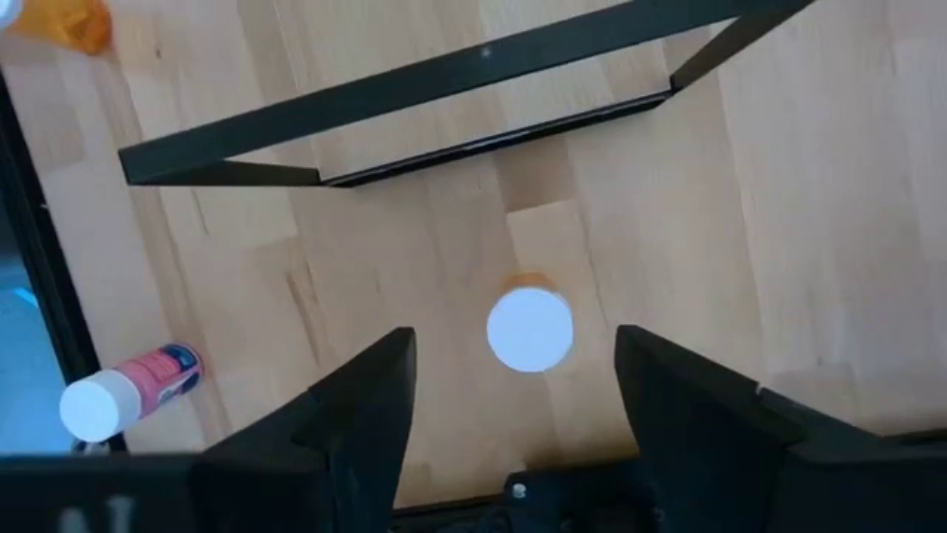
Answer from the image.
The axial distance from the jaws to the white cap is 0.146 m.
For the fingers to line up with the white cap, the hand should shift 0.221 m to the left.
